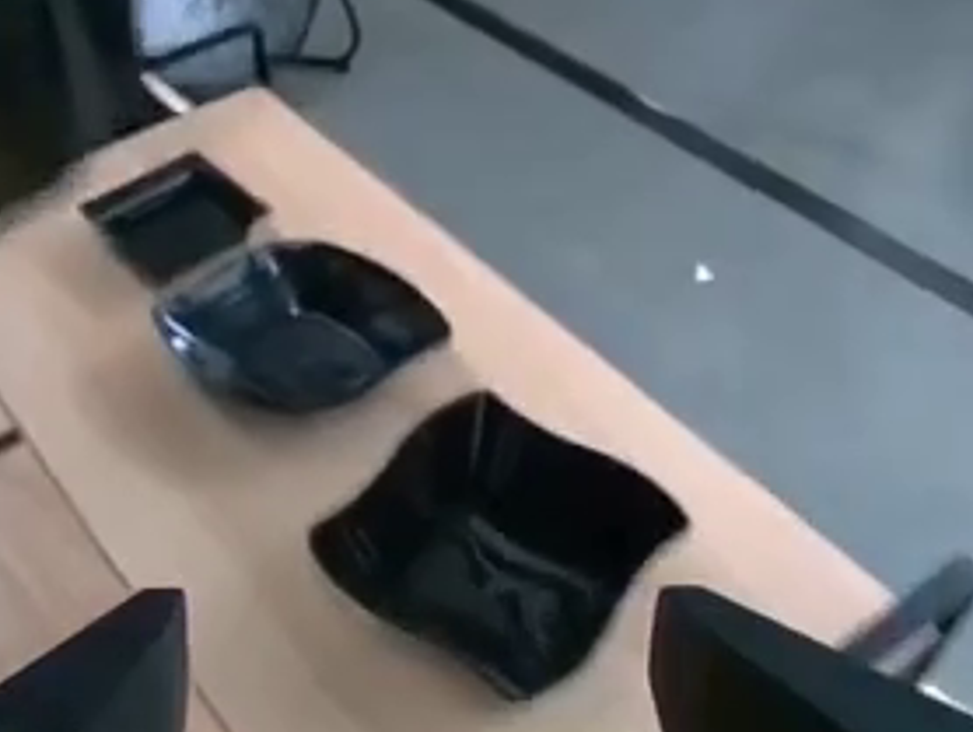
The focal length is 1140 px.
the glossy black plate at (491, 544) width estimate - 8.2 centimeters
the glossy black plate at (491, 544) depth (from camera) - 36.4 centimeters
